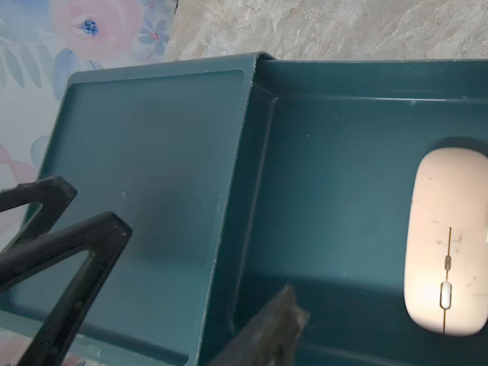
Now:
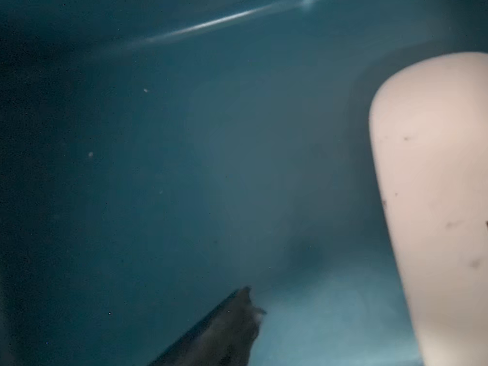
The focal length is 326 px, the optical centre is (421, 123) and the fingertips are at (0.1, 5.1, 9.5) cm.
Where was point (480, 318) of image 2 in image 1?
[432, 268]
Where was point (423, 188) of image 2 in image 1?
[429, 202]
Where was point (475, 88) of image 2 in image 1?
[469, 168]
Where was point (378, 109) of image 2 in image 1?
[424, 161]
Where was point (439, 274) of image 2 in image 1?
[422, 241]
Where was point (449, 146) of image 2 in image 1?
[447, 189]
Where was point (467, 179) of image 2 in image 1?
[449, 206]
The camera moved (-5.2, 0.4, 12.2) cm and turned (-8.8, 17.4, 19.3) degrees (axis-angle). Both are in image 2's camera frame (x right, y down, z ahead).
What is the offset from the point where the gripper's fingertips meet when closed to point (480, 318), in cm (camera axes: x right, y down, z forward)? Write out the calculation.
Match in image 1: (432, 268)
Lens distortion: small, but non-square pixels can throw off triangulation
Estimated depth ≈ 9.9 cm
Right of the camera ≈ 1.8 cm
Down from the camera ≈ 5.5 cm
From the fingertips = (right, down, depth) - fingertips = (1.8, 5.5, 9.9) - (0.1, 5.1, 9.5) = (1.7, 0.4, 0.4) cm
Between the fingers? yes
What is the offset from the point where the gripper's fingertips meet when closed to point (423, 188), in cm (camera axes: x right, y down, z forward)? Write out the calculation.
Match in image 1: (429, 202)
Lens distortion: small
Corrected for the turn = (429, 202) rotated by (8.8, -17.4, -19.3) degrees = (348, 162)
Disparity in x = 348 - 423 = -75 px
Pixels from centre = 348 - 421 = -73 px
Depth = (focal length · move right - pixels from centre · move ahead) / disparity = (326 · (-5.2) - (-73) · 12.2) / (-75) = (-1695.2 - (-890.6)) / (-75) = -804.6 / (-75) = 10.7 cm
Right of the camera ≈ 0.1 cm
Down from the camera ≈ 2.0 cm
From the fingertips = (right, down, depth) - fingertips = (0.1, 2.0, 10.7) - (0.1, 5.1, 9.5) = (0.0, -3.1, 1.2) cm
Between the fingers? no
